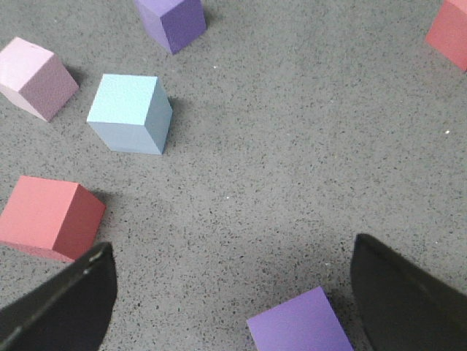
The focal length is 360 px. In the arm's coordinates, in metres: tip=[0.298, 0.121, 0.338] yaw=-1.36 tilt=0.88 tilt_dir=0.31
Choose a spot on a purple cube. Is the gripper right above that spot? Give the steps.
Purple cube: pixel (301, 327)
Where the gripper would land: (269, 324)
Offset right in the picture ~ 0.023 m
Offset up in the picture ~ -0.003 m
Picture right, in the arm's axes = (cos(yaw), sin(yaw)) = (cos(-1.36), sin(-1.36)) = (0.209, -0.978)
Picture up, in the arm's axes = (-sin(yaw), cos(yaw)) = (0.978, 0.209)
Move = offset right * picture right + offset up * picture up = 0.023 * (0.209, -0.978) + (-0.003) * (0.978, 0.209) = (0.002, -0.023) m
Target = tip + move = (0.298, 0.121) + (0.002, -0.023) = (0.300, 0.098) m
Distance to move = sqrt(0.002**2 + (-0.023)**2) = 0.023 m
Lined up (within 0.02 m)? 0.023 >= 0.02, so no
